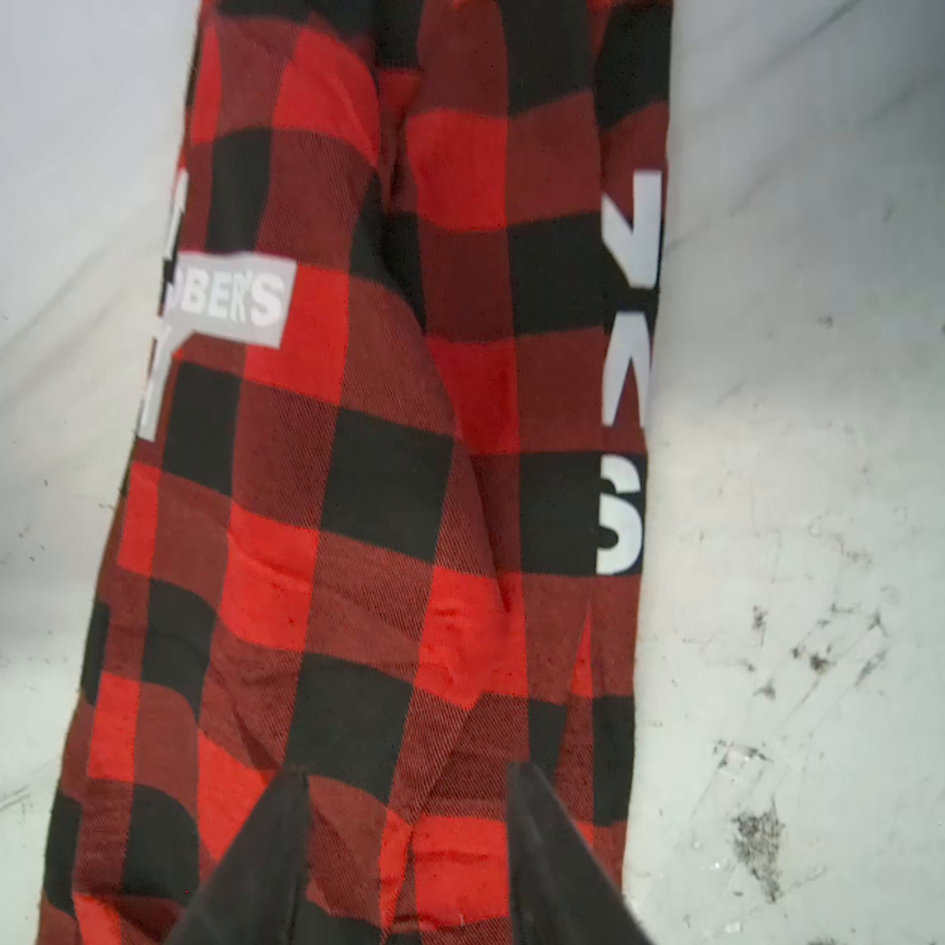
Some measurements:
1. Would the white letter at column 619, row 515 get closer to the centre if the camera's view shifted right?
yes
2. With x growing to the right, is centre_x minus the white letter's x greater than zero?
no
